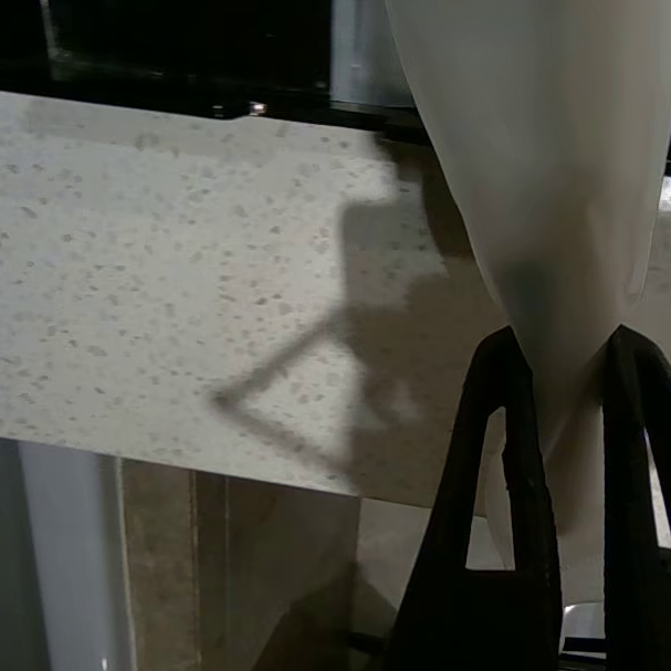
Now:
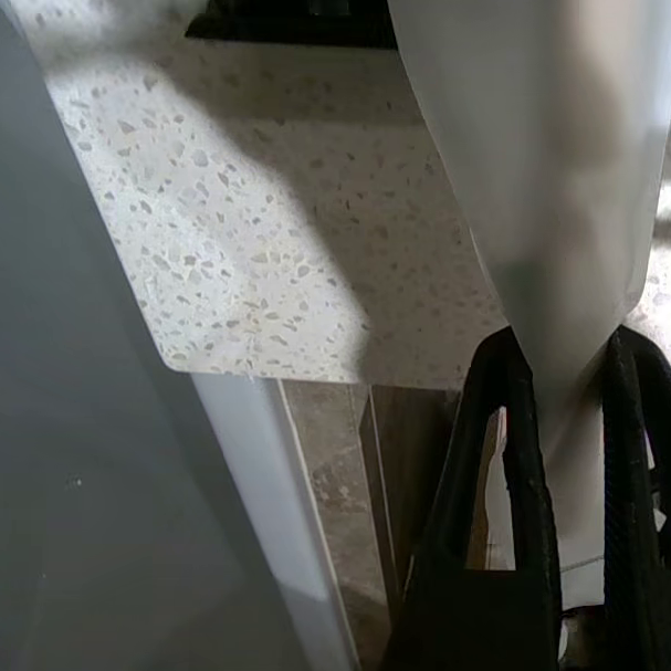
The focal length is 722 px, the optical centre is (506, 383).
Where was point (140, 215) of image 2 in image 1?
out of view
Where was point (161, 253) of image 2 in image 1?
out of view
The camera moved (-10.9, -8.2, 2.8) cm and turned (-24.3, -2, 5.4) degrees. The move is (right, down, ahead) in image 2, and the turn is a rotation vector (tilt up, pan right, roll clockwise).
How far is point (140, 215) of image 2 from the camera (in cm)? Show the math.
Match in image 1: out of view, so can't triangulate
Estimated depth ≈ 21.0 cm
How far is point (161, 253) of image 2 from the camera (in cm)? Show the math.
Match in image 1: out of view, so can't triangulate
Estimated depth ≈ 22.1 cm
